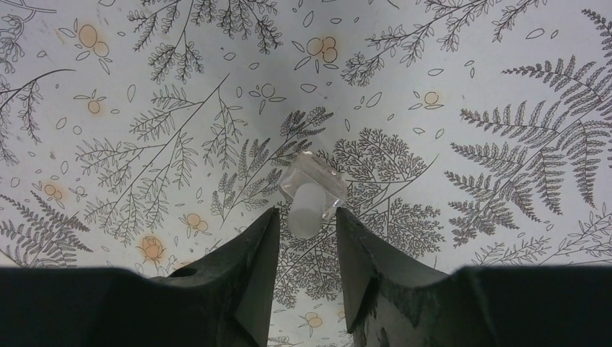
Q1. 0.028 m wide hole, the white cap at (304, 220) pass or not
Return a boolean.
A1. True

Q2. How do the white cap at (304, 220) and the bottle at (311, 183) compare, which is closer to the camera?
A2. white cap

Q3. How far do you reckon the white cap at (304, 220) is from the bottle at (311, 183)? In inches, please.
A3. 1.2

